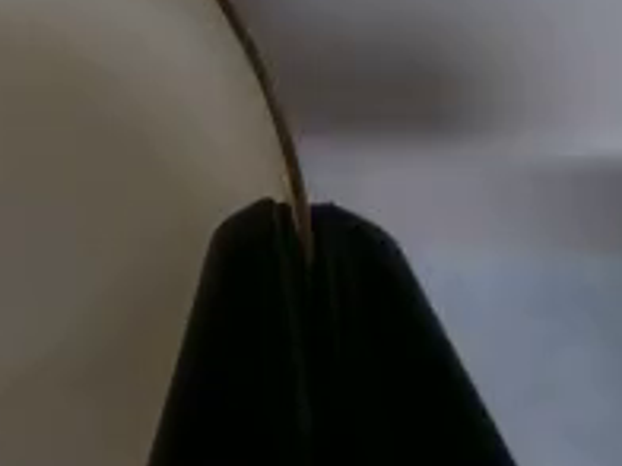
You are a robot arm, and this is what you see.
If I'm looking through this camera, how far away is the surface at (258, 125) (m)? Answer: Around 0.137 m.
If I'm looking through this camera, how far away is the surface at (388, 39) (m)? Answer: Around 0.186 m.
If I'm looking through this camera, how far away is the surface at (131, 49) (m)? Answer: Around 0.158 m.
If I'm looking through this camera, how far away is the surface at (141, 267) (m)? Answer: Around 0.162 m.
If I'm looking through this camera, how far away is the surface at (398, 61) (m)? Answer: Around 0.186 m.
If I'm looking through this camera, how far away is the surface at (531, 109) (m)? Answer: Around 0.182 m.
